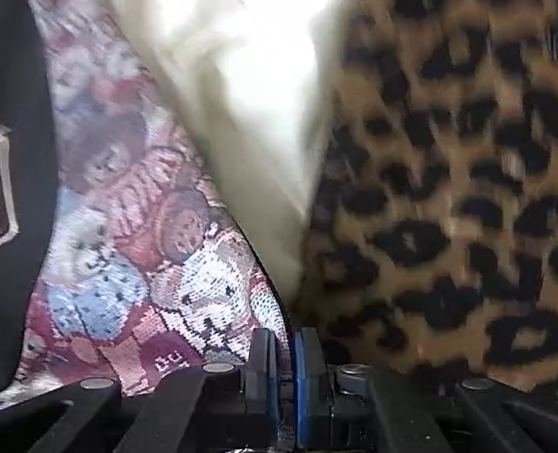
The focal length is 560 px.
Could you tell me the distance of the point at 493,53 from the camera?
0.614 ft

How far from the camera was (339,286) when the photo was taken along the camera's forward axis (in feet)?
0.72

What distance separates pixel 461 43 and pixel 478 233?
70 millimetres

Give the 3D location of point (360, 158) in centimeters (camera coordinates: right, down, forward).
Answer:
(3.1, -2.6, 21.1)

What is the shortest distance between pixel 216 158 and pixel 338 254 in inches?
3.13

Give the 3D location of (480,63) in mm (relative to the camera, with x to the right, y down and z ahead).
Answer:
(73, -59, 189)

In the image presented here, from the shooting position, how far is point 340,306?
0.718 ft

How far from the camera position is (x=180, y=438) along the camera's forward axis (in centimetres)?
7.1

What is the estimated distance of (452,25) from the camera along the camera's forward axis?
191mm

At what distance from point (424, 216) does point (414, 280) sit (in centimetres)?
2.4

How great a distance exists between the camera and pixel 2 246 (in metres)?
0.25

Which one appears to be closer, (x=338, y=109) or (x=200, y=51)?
(x=338, y=109)

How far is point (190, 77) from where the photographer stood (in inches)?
10.79

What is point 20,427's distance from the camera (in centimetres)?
7.2

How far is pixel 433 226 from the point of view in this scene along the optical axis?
0.21m

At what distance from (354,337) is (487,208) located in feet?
0.23

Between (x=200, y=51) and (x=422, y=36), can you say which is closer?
(x=422, y=36)

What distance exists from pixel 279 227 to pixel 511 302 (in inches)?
4.22

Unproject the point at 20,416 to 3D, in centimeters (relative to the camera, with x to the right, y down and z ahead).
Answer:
(-3.8, 2.8, 7.4)

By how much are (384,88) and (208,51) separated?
0.375 feet
